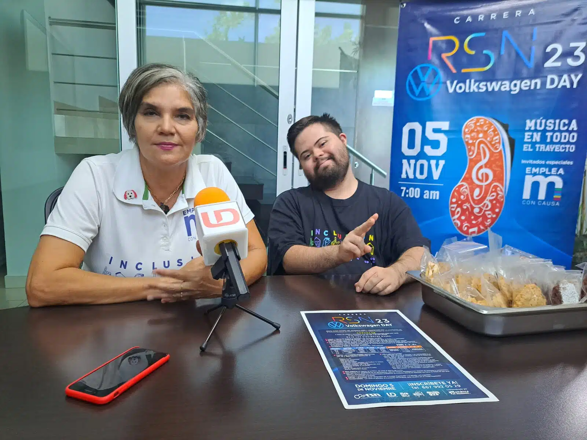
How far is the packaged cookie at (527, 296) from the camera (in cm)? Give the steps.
Opposite edges: (512, 299), (546, 299)
True size: about 8.0 cm
Apparent size = 546 - 512 = 34 px
Focal length: about 380 px
Distance = focal length * true size / apparent size = 380 * 8.0 / 34 = 89.4 cm
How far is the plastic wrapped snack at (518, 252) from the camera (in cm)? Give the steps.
Opposite edges: (501, 252), (537, 256)
True size: about 10.2 cm
Apparent size = sqrt((537 - 501)^2 + (256 - 252)^2) = 36 px
Distance = focal length * true size / apparent size = 380 * 10.2 / 36 = 107.7 cm
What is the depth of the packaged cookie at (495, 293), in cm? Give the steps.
Opposite edges: (484, 274), (498, 307)
True size: about 8.5 cm
Apparent size = sqrt((498 - 484)^2 + (307 - 274)^2) = 36 px
Distance = focal length * true size / apparent size = 380 * 8.5 / 36 = 89.7 cm
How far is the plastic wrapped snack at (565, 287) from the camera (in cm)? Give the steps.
Opposite edges: (565, 270), (565, 304)
True size: about 8.1 cm
Apparent size = 304 - 270 = 34 px
Distance = focal length * true size / apparent size = 380 * 8.1 / 34 = 90.5 cm
